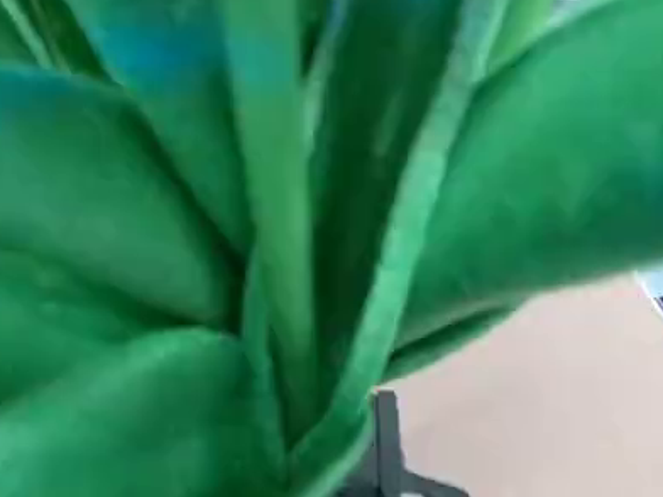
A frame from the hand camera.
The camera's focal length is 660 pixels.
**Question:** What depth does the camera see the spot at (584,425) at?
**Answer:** Roughly 66.0 cm from the viewpoint.

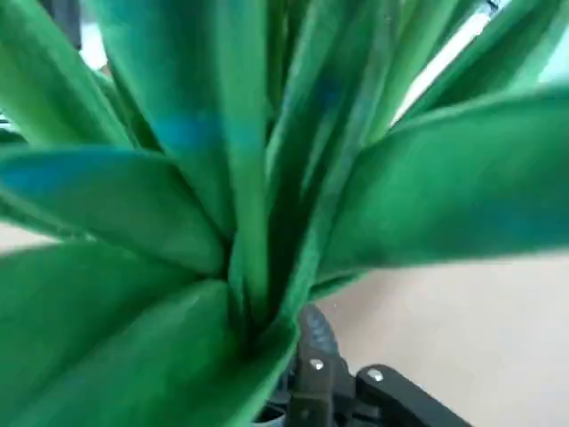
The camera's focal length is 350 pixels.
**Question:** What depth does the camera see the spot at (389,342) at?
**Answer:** Roughly 37.9 cm from the viewpoint.

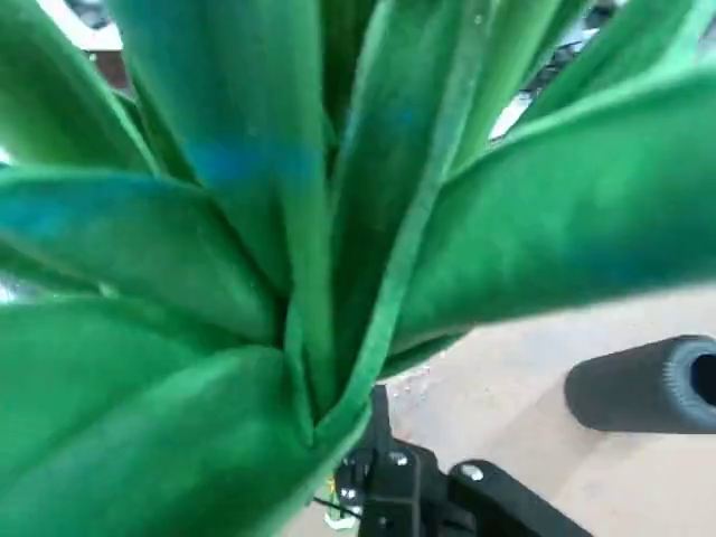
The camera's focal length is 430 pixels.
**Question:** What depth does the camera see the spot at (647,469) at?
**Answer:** Roughly 56.8 cm from the viewpoint.

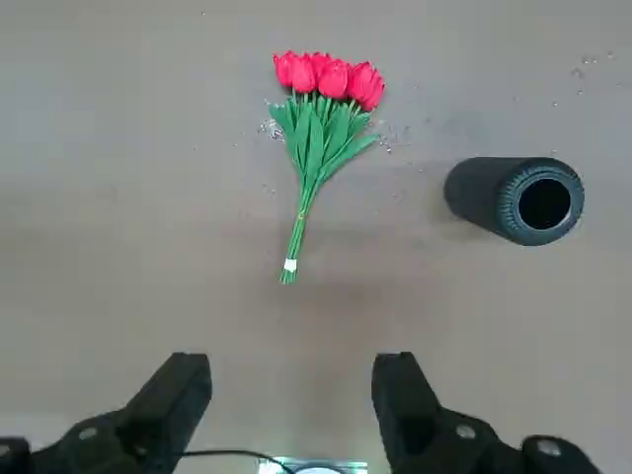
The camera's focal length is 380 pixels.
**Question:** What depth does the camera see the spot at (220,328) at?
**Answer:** Roughly 64.0 cm from the viewpoint.

